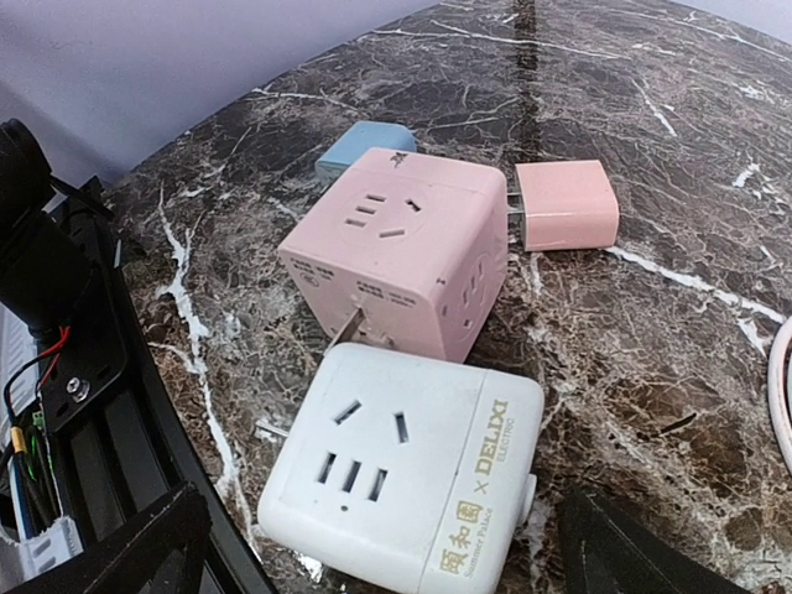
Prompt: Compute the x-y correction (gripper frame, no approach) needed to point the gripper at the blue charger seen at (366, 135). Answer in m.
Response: The in-plane displacement from the gripper axis to the blue charger seen at (366, 135) amounts to 0.011 metres left and 0.072 metres up.

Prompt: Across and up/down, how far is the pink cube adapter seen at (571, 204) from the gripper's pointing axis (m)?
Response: The gripper should go 0.077 metres right and 0.052 metres up.

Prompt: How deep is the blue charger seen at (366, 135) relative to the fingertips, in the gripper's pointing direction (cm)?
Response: I'd say 18.3 centimetres.

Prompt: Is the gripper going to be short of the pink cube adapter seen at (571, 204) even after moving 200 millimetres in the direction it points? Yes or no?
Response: No.

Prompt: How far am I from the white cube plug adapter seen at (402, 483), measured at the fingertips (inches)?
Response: roughly 0.7 inches

